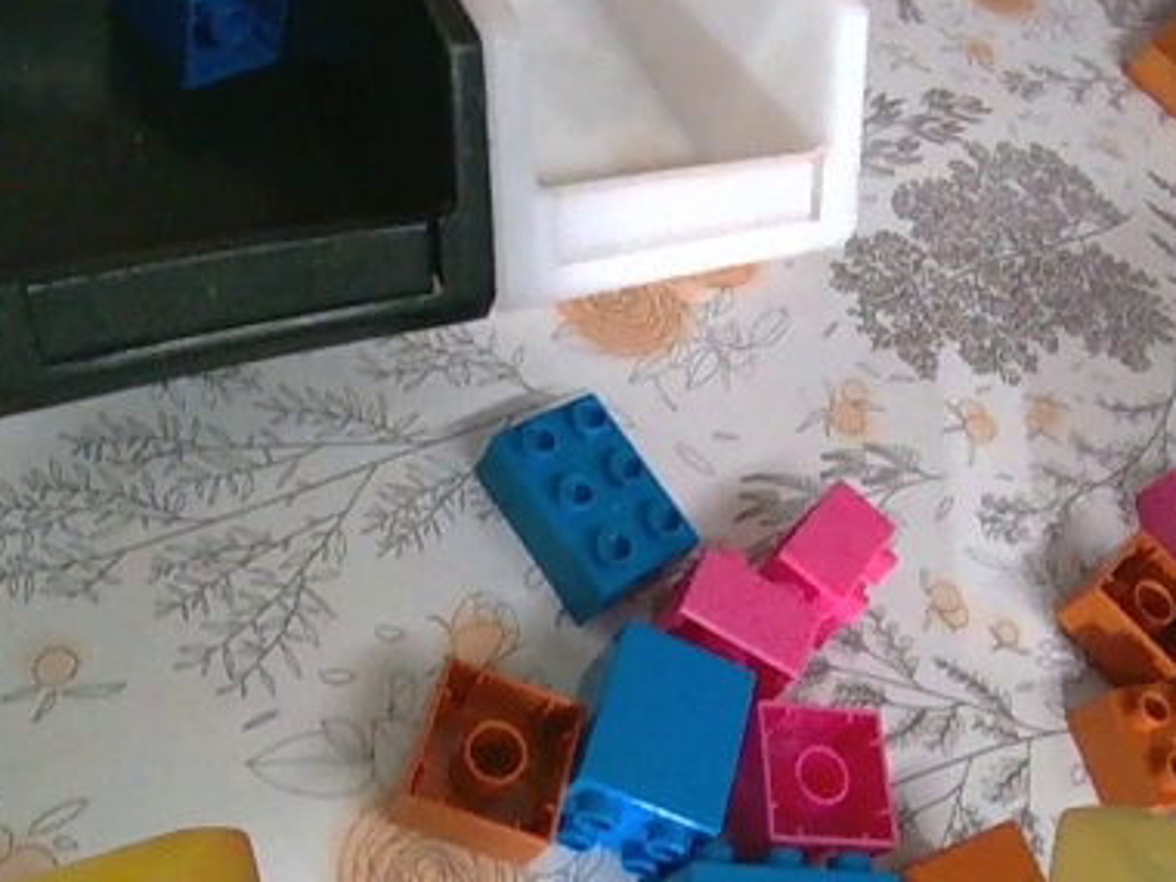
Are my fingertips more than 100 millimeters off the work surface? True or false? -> true
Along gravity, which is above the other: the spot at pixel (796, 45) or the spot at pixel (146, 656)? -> spot at pixel (796, 45)
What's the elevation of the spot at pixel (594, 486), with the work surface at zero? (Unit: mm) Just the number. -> 23
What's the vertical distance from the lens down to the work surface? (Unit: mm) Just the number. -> 259
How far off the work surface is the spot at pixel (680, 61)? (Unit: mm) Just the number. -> 18
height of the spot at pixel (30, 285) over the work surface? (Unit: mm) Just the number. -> 47
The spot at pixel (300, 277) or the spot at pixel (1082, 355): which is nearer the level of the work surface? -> spot at pixel (1082, 355)
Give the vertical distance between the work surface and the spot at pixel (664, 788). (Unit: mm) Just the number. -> 32
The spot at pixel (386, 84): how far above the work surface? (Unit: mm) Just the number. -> 48
